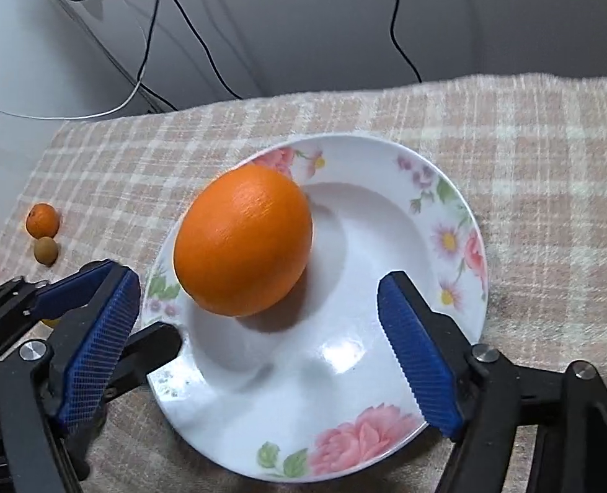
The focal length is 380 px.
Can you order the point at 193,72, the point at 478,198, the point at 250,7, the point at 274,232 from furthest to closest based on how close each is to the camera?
1. the point at 193,72
2. the point at 250,7
3. the point at 478,198
4. the point at 274,232

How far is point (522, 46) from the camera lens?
0.318 meters

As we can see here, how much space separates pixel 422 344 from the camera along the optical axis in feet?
0.292

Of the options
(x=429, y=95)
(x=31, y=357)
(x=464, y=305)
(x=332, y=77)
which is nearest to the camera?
(x=31, y=357)

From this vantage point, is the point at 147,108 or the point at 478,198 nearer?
the point at 478,198

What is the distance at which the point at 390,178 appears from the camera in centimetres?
19.2

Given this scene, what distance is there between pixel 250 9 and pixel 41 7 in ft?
1.110

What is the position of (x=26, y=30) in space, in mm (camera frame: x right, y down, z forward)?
(-399, -298, 379)

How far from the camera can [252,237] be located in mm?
165

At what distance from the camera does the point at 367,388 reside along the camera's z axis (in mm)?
162

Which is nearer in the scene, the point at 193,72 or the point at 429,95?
the point at 429,95

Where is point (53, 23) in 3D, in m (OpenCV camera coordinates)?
(-0.378, -0.326, 0.412)

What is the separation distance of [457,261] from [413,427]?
0.072m

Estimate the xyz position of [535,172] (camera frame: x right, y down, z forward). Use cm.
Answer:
(13.2, -3.5, 18.4)

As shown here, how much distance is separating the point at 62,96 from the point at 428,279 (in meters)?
0.568

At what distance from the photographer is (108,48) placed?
498 mm

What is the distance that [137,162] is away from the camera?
32.8 centimetres

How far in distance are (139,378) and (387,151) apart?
0.521 ft

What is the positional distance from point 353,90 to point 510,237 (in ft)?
1.140

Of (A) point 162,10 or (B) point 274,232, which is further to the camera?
(A) point 162,10

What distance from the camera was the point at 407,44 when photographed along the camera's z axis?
1.216 ft

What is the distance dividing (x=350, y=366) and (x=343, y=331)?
19mm

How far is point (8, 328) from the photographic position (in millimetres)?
153
